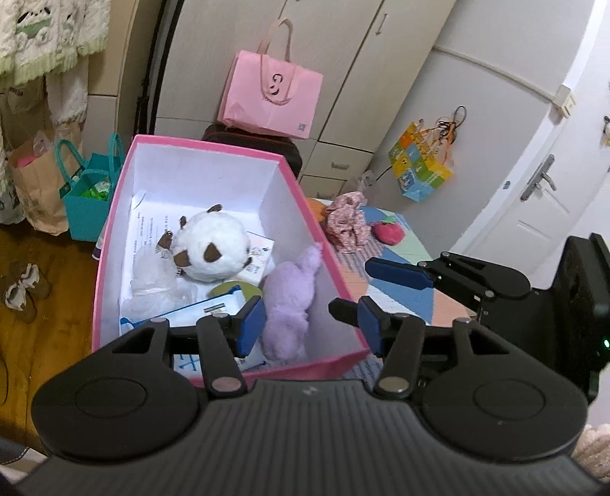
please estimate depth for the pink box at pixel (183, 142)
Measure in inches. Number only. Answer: 12.4
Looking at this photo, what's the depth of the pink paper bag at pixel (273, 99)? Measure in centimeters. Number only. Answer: 87.4
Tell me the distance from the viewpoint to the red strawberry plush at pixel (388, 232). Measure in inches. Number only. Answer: 20.2
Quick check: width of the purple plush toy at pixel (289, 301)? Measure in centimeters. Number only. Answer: 5.1
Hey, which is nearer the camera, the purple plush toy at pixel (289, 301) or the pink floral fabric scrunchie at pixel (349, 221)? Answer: purple plush toy
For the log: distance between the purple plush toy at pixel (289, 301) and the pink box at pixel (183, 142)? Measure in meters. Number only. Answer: 0.229
